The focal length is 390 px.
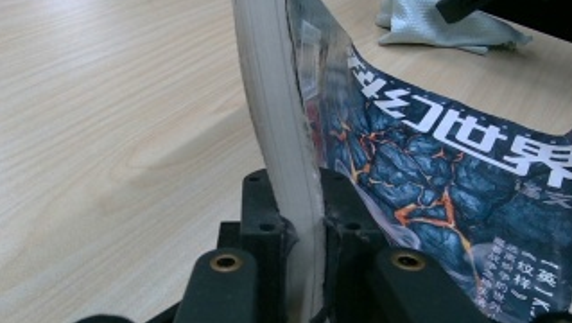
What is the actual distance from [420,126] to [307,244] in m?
0.216

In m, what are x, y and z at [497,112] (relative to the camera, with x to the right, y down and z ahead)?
(0.163, -0.038, 0.310)

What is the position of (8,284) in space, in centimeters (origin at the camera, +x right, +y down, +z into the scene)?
(-11.3, 5.0, 14.9)

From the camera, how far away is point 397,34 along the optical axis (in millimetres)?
365

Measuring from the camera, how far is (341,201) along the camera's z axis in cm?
8.9

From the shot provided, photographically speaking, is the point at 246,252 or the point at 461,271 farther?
the point at 461,271

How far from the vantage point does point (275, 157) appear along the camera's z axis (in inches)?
3.24

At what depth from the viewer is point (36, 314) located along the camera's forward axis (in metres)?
0.143

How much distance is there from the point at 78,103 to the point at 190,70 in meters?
0.082

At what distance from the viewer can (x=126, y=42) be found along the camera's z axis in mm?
299

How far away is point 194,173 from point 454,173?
15.6cm

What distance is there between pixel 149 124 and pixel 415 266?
0.654ft

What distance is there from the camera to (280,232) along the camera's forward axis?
0.254ft

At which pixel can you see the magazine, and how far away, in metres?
(456, 164), 0.251 metres

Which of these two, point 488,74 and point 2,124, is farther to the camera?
point 488,74

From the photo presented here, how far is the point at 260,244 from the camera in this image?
7.6cm

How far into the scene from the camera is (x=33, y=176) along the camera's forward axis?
0.190 meters

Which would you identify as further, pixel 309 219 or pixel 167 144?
pixel 167 144
